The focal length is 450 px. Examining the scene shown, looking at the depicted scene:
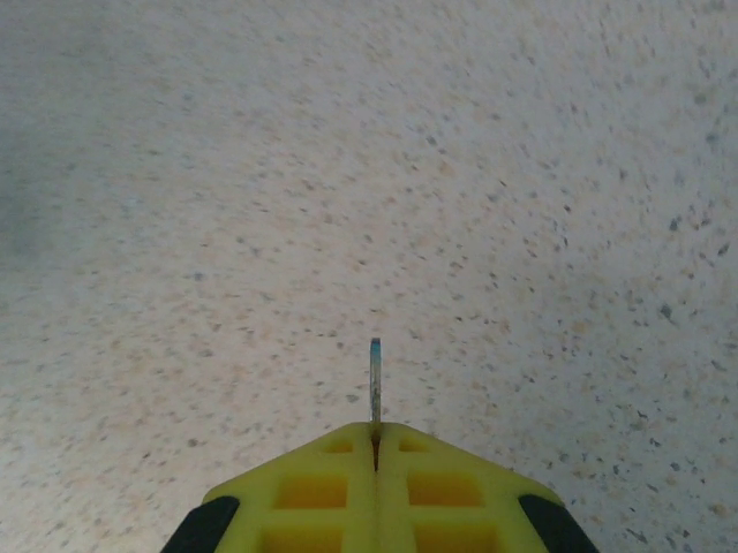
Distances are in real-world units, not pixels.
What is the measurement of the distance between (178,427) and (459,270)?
0.434 ft

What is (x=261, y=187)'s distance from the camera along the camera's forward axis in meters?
0.22

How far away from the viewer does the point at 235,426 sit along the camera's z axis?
17.9cm

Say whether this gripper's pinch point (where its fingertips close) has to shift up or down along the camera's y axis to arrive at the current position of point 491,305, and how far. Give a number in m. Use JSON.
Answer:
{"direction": "up", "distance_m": 0.026}

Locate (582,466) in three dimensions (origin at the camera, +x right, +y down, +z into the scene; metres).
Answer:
(0.065, 0.057, 0.138)

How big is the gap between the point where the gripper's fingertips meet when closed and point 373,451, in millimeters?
16

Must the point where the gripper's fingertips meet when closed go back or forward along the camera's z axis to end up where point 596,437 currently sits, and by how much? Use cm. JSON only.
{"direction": "forward", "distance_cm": 4.7}

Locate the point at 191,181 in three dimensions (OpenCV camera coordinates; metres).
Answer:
(-0.093, -0.052, 0.235)

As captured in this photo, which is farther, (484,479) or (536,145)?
(536,145)

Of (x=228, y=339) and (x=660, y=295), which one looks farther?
(x=228, y=339)

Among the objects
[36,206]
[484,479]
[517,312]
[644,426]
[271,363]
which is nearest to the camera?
[484,479]

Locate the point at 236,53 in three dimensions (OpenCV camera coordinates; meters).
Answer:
(-0.078, -0.132, 0.260)

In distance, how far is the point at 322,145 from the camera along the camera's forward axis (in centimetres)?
21.6

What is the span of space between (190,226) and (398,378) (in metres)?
0.13

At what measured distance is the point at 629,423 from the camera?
13.8 centimetres

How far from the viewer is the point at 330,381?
173 millimetres

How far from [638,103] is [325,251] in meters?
0.14

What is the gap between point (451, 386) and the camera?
15.9 centimetres

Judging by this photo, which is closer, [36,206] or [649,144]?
[649,144]

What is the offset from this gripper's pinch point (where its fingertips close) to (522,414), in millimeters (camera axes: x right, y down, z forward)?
(49, 9, 56)

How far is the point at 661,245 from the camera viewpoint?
0.15 meters

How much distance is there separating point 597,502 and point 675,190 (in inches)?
4.28

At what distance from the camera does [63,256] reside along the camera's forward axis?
0.810 ft

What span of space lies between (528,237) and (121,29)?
0.31 m

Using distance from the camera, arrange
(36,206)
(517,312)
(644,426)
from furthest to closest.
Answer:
(36,206)
(517,312)
(644,426)

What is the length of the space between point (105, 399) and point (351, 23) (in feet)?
0.73

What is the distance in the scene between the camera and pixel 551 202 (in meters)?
0.17
